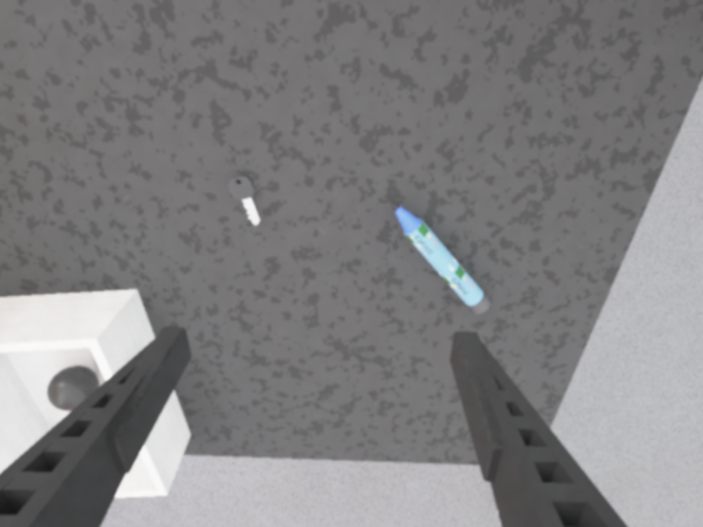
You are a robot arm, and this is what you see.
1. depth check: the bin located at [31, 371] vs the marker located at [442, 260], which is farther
The bin
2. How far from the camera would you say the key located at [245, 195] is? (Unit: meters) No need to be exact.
0.33m
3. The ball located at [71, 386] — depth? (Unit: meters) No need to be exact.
0.38m
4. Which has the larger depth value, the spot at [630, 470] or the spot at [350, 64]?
The spot at [630, 470]
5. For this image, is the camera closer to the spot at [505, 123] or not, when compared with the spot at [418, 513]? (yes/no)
Yes
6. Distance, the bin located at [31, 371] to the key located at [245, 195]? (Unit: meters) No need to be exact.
0.30m
